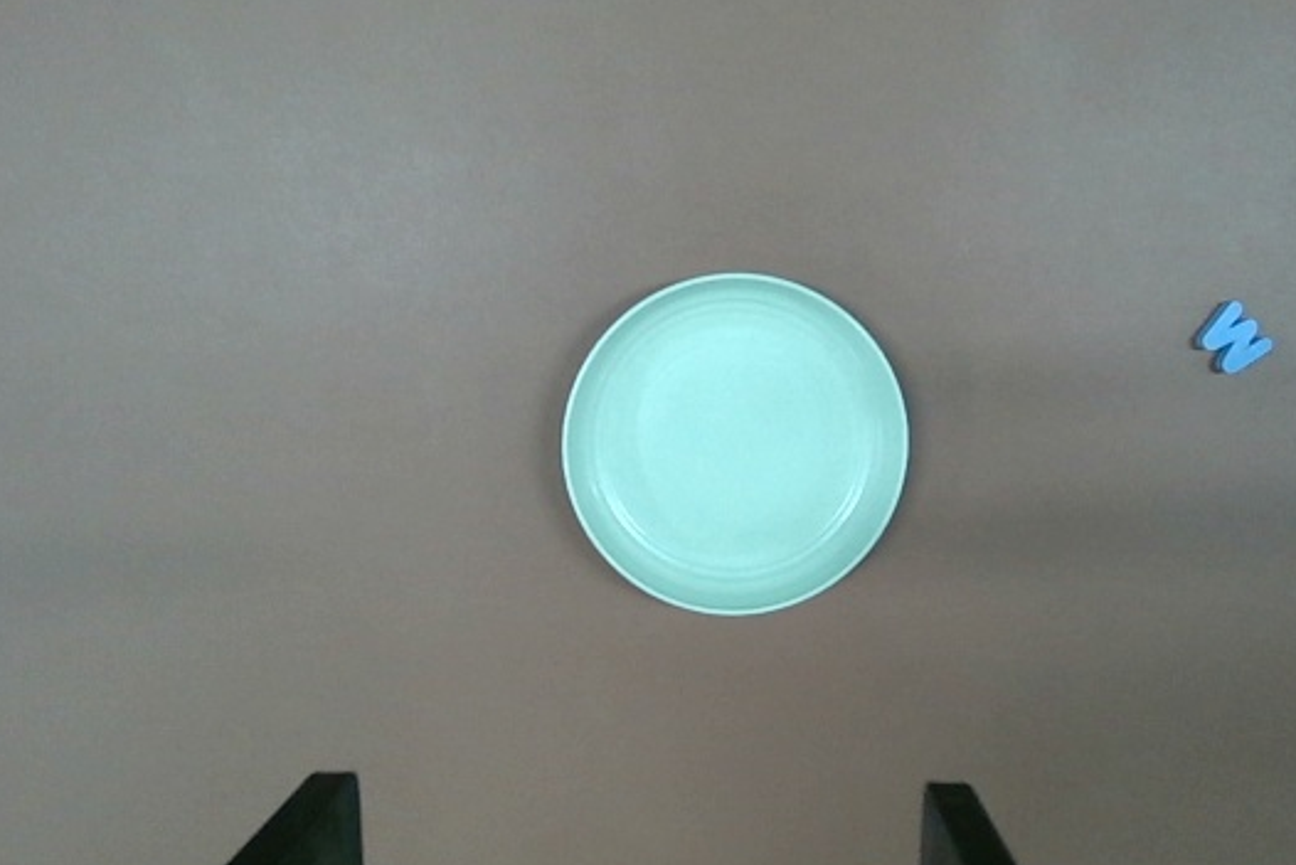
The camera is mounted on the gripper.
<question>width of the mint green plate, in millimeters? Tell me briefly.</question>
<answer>About 200 millimeters across.</answer>
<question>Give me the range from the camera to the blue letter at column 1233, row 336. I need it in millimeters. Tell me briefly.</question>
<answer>It's about 568 millimeters away.</answer>
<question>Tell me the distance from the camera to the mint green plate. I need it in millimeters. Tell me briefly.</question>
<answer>Maybe 570 millimeters.</answer>
